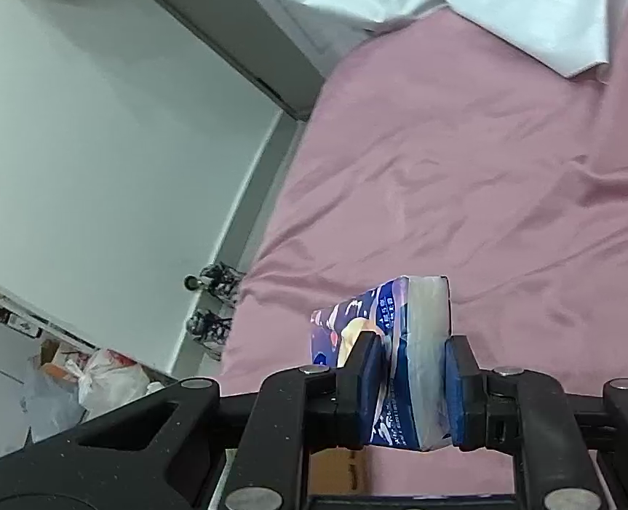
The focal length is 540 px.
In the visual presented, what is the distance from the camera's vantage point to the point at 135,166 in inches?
54.09

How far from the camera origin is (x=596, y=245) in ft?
0.904

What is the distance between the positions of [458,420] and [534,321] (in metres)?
0.209

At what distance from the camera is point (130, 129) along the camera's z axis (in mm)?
1362

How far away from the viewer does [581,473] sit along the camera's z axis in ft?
0.196

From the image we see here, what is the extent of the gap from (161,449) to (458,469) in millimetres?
247

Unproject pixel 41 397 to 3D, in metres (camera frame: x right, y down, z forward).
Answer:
(-1.076, 0.556, 1.877)

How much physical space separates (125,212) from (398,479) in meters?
1.204

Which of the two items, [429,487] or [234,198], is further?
[234,198]

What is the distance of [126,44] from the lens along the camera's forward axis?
1.342 m

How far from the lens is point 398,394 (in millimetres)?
129

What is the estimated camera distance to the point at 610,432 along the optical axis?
0.079 m

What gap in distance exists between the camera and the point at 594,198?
290mm

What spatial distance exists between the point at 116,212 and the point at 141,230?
0.276 ft

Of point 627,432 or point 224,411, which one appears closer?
point 627,432

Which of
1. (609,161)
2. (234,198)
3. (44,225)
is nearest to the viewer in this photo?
(609,161)

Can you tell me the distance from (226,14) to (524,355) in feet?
4.421

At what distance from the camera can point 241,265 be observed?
1506 mm

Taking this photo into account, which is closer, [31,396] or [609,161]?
[609,161]

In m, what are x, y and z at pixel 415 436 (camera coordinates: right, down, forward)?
(0.023, 0.044, 0.125)

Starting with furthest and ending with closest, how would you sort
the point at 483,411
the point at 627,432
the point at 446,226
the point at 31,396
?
the point at 31,396, the point at 446,226, the point at 483,411, the point at 627,432

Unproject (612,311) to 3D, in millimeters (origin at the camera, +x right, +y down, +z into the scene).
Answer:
(151, 31, 249)

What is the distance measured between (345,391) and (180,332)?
1.390 metres
